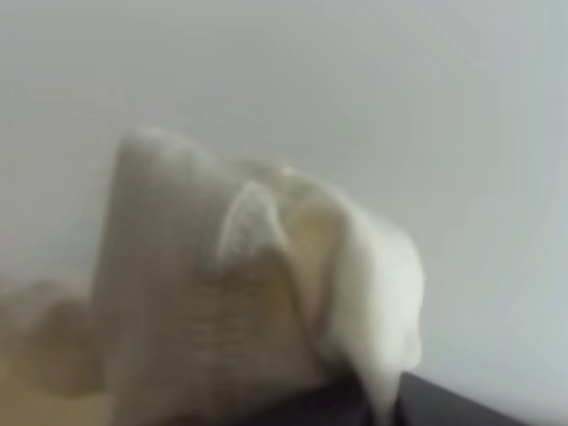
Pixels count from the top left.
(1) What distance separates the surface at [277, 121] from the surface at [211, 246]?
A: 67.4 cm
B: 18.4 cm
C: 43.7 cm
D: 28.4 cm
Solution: C
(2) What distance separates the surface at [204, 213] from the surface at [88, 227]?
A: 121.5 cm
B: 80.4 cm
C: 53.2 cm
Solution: C
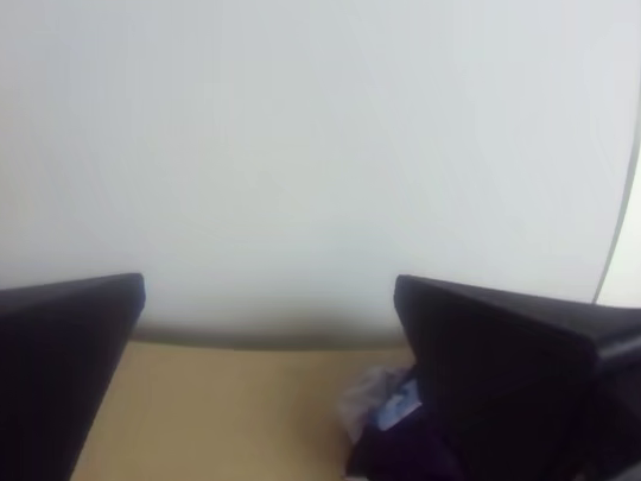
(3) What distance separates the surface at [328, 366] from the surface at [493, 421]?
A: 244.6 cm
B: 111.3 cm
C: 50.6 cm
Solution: C
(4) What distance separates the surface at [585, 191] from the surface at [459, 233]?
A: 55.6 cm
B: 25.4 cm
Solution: B
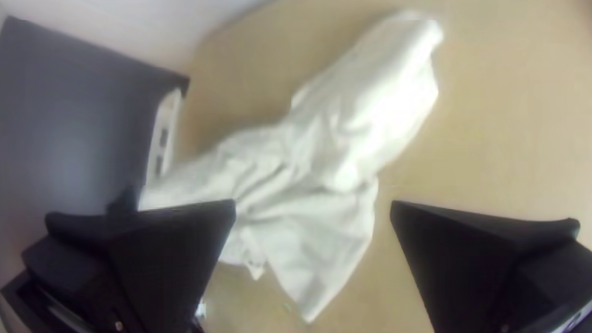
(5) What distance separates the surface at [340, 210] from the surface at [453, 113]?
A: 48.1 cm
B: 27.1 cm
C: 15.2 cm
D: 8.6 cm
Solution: C
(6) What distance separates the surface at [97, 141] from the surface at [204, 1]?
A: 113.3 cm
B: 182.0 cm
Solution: A
